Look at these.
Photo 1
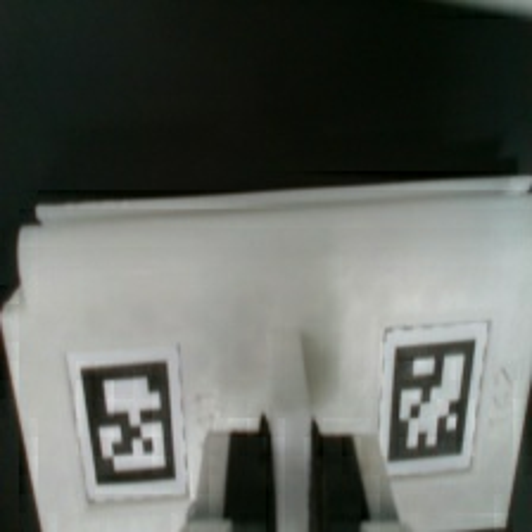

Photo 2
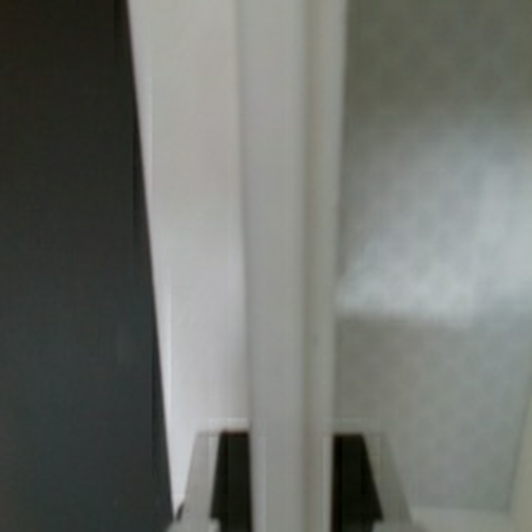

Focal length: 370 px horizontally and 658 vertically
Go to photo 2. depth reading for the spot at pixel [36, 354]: 127 mm
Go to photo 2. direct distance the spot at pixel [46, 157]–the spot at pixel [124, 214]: 24 mm
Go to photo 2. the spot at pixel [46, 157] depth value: 109 mm
